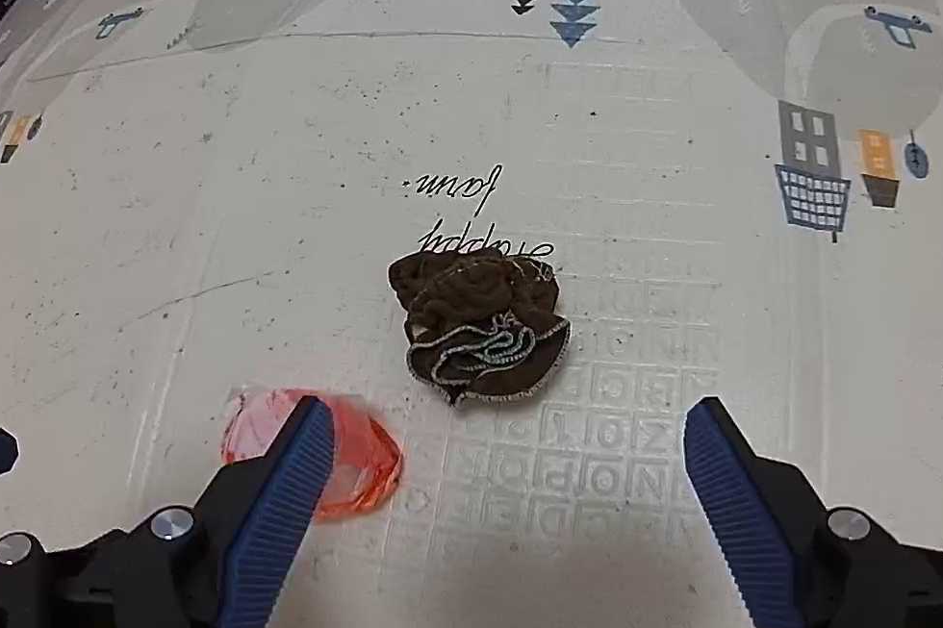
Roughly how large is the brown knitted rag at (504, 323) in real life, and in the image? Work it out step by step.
Physical size ≈ 8.1 cm
Edge pixels: (405, 329), (566, 320)
Size in pixels = √((566 - 405)² + (329 - 320)²) = 161 px
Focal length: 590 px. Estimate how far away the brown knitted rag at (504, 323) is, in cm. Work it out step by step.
Depth = focal length · physical size / size in pixels = 590 · 8.1 / 161 = 29.7 cm
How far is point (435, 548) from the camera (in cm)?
28.5
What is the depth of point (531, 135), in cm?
38.8
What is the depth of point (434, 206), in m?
0.375
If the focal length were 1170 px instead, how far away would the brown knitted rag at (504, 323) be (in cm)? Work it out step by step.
Depth = focal length · physical size / size in pixels = 1170 · 8.1 / 161 = 58.9 cm
